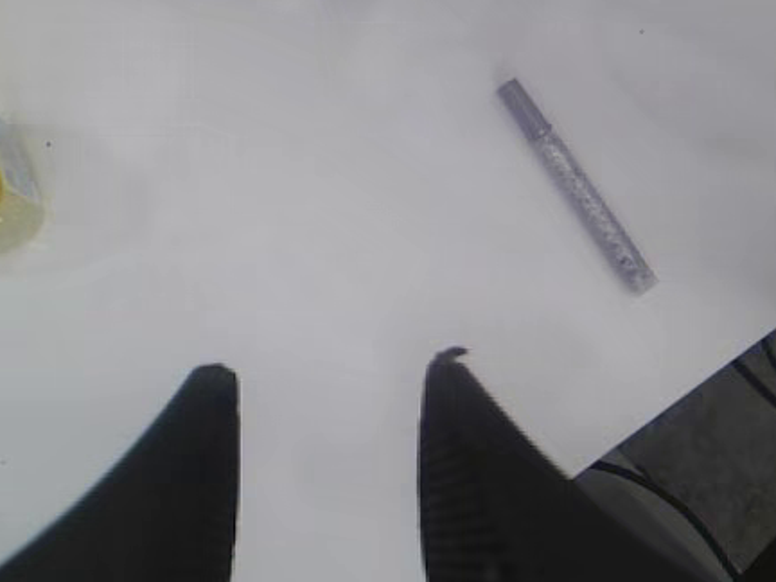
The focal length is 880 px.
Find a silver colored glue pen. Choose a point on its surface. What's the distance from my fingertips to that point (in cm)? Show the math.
Where the fingertips would meet: at (332, 428), depth ≈ 12.0 cm
Silver colored glue pen: at (611, 238), depth ≈ 45.5 cm
Ahead = object depth − fingertip depth = 45.5 − 12.0 = 33.5 cm
Right of the fingertips ≈ 15.0 cm
Down from the fingertips ≈ -1.0 cm
Total distance = √(ahead² + right² + down²) = √(33.5² + 15.0² + (-1.0)²) = 36.7 cm
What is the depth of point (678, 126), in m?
0.478
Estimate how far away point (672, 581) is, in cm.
7.1
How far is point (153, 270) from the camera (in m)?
0.423
